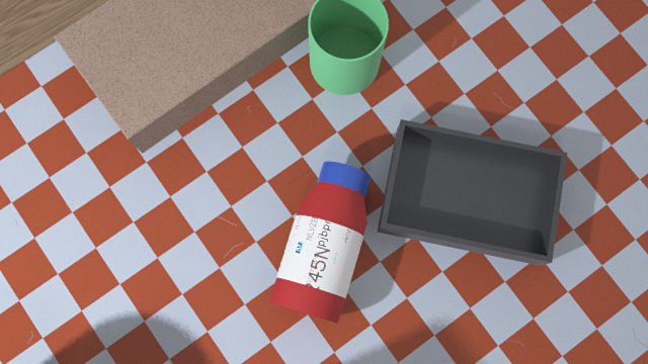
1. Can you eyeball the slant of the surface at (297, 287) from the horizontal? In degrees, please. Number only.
20
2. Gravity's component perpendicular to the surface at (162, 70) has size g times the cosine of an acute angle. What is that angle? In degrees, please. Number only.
0
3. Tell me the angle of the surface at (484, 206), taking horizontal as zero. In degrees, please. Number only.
0
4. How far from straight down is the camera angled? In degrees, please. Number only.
11
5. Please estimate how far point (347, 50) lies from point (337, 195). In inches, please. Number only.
4.2
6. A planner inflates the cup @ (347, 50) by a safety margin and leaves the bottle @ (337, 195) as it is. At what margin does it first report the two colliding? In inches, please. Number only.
2.0
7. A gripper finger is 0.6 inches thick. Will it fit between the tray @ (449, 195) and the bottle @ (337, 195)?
No.
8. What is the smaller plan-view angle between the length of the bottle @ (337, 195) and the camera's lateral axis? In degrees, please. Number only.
73
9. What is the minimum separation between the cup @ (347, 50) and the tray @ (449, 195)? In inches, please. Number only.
1.3
